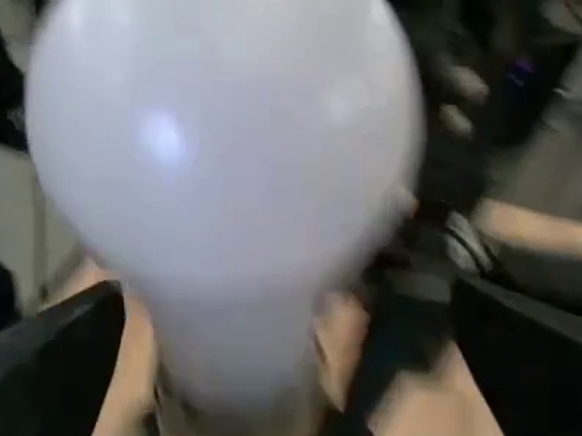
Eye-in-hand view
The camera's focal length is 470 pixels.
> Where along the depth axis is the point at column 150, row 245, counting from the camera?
~6.0 centimetres.
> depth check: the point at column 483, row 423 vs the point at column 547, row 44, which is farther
The point at column 547, row 44.
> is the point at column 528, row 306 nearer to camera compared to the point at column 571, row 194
Yep.
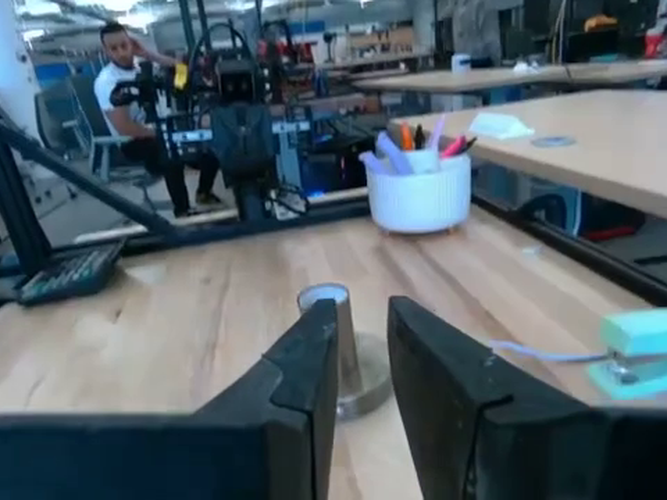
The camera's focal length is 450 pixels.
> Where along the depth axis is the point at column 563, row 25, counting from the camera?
~310.4 centimetres.
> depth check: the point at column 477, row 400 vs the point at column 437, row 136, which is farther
The point at column 437, row 136.
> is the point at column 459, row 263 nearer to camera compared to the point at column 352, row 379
Nope.
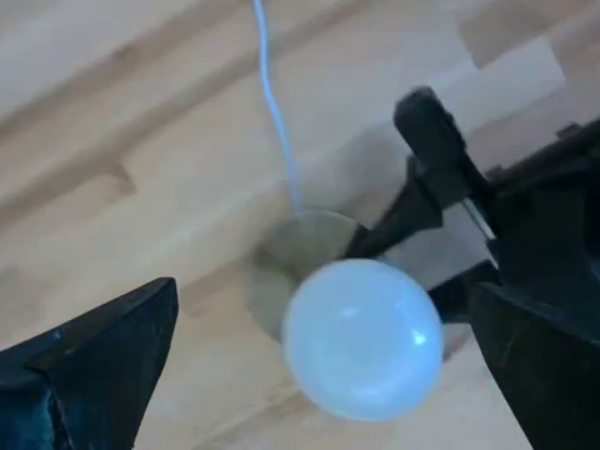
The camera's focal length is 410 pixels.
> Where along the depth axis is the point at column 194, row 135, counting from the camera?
~27.4 centimetres.
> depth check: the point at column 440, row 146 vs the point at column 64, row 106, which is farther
The point at column 64, row 106.
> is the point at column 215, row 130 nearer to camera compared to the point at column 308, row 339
Nope.
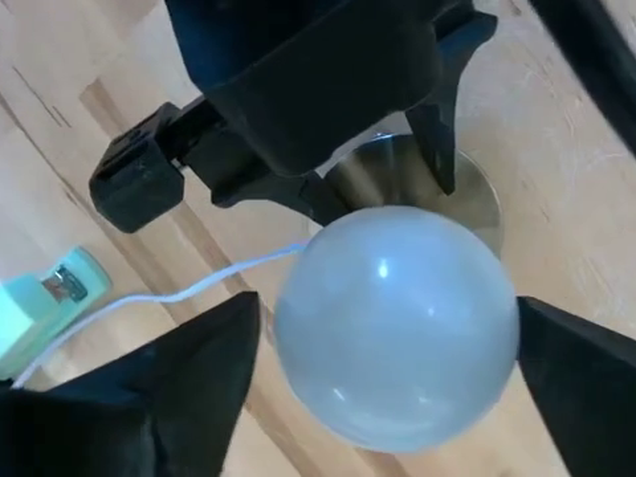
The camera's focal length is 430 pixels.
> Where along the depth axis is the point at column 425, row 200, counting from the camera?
~22.0 centimetres.
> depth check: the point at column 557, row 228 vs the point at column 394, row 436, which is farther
The point at column 557, row 228.
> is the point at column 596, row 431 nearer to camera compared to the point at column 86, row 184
Yep.
